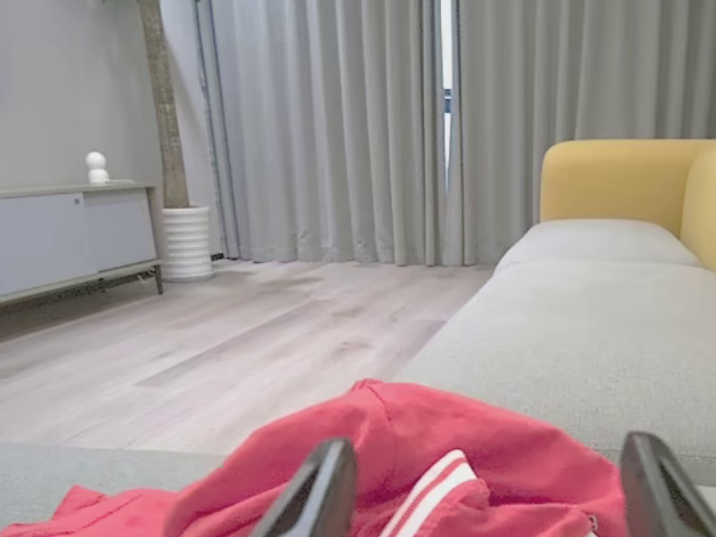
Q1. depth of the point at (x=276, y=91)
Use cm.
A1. The camera is 405.8 cm from the point at (x=276, y=91).

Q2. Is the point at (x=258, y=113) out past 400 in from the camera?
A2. No

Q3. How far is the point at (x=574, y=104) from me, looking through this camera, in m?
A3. About 3.504 m.

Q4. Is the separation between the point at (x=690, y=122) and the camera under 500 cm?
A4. Yes

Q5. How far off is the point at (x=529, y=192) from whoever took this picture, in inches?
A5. 143.1 in from the camera.

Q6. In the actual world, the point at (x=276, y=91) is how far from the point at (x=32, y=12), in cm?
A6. Close to 126.4 cm.

